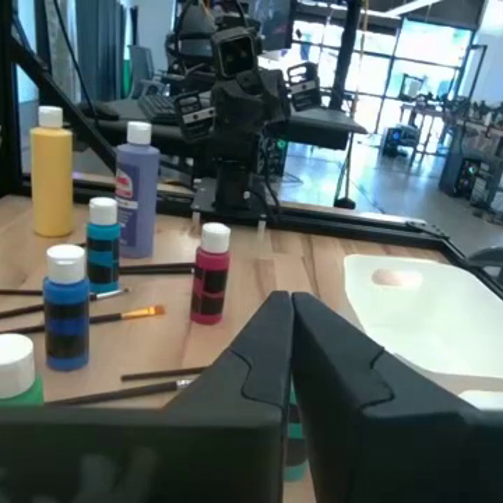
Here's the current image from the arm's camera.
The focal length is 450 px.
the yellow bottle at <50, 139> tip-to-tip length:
164 millimeters.
